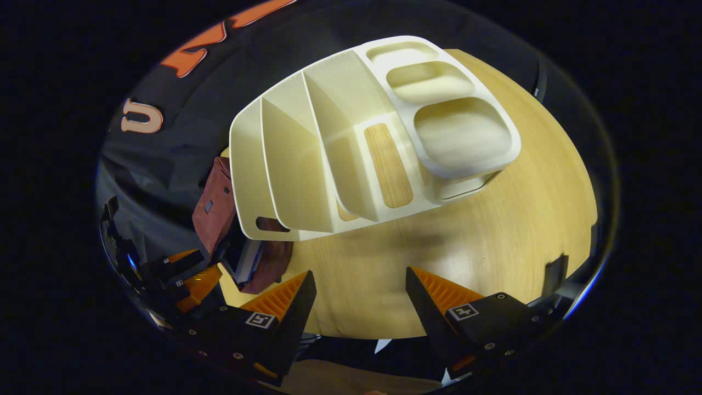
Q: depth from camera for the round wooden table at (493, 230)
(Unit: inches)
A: 8
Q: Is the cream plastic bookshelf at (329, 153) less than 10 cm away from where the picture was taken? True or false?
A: false
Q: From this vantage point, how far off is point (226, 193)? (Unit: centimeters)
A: 34
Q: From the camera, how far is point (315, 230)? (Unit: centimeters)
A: 26
